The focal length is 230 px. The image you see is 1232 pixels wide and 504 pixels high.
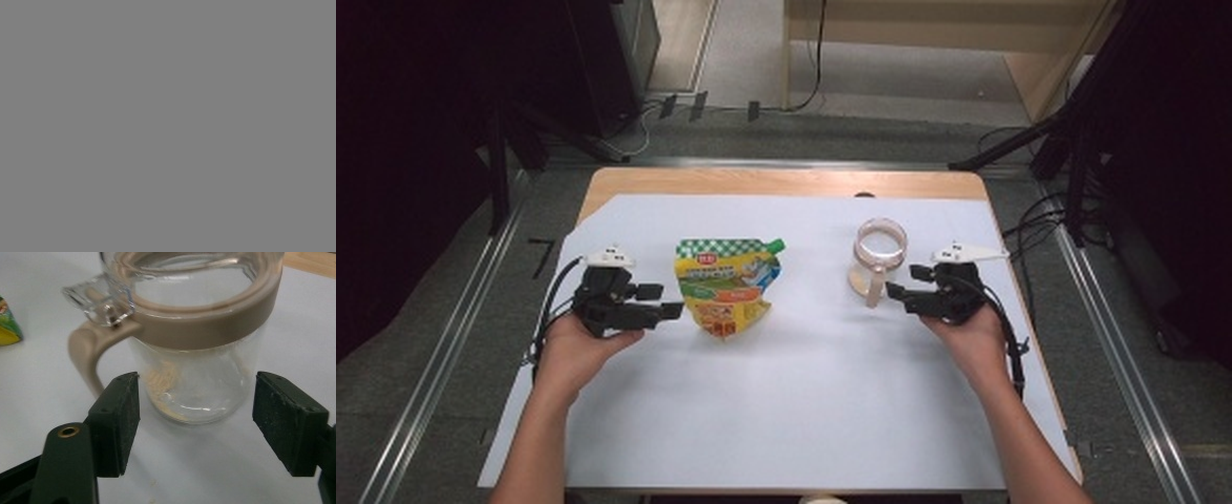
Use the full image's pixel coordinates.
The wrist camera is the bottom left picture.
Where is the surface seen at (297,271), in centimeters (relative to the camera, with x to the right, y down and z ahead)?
(14.4, -11.9, 24.5)

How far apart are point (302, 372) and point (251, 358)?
1.57 inches

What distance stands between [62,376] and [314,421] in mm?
194

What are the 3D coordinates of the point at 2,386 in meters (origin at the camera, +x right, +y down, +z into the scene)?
(-0.144, 0.008, 0.206)

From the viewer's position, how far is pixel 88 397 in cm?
18.7

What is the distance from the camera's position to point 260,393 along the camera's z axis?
90 mm

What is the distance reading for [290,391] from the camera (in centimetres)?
7.8

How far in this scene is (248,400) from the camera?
0.542ft

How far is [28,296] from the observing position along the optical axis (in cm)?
28.2

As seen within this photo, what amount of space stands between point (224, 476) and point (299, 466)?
0.078 m

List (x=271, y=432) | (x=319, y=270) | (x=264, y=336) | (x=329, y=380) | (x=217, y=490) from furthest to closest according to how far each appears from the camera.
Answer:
(x=319, y=270) > (x=264, y=336) > (x=329, y=380) > (x=217, y=490) > (x=271, y=432)

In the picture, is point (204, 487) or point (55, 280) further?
point (55, 280)

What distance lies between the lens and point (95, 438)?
0.228 feet

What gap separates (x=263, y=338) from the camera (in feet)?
0.644

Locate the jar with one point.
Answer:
[193,331]

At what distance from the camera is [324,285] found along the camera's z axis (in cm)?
22.5

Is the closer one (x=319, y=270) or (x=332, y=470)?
(x=332, y=470)

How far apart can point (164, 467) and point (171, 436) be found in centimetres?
2.1
